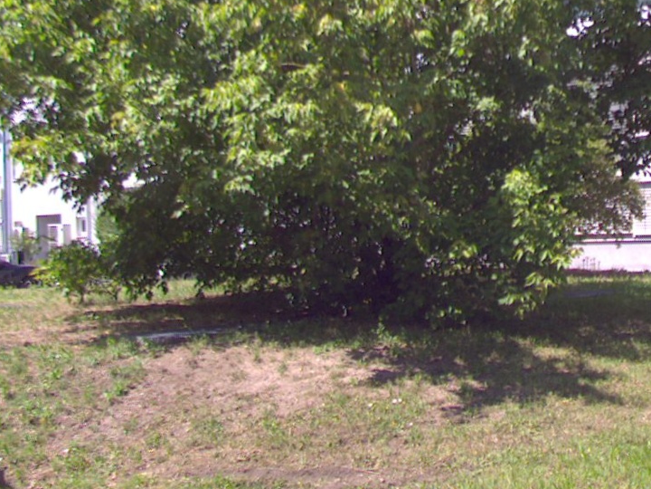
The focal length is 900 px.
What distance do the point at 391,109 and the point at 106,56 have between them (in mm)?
4009

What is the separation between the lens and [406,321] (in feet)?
28.0

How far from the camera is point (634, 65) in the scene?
8.78m

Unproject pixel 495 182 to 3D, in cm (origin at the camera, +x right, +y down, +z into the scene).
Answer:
(183, -64, 946)

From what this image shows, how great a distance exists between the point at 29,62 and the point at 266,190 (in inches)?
94.5

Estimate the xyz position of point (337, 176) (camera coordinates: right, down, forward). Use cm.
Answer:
(12, -55, 759)

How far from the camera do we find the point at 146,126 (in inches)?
298

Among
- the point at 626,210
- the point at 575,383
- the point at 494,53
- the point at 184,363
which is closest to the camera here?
the point at 575,383

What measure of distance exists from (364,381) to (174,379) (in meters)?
1.37

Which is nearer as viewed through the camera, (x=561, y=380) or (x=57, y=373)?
(x=561, y=380)

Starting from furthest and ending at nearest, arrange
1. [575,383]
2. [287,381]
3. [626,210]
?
[626,210] > [287,381] > [575,383]

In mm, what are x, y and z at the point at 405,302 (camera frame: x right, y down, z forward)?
(762, 532, 8431)

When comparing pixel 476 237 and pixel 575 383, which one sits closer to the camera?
pixel 575 383

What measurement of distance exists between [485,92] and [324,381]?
10.8ft

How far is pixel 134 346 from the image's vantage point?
7.49 meters

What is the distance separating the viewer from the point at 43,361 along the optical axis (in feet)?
23.8

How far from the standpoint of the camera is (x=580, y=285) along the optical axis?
44.8 feet

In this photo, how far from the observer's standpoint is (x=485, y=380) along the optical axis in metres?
6.44

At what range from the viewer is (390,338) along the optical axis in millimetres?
7571

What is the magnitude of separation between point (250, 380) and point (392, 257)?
12.3ft

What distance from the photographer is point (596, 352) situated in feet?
23.3

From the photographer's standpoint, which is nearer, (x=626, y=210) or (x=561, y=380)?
(x=561, y=380)

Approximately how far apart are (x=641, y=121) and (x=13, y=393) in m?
5.79
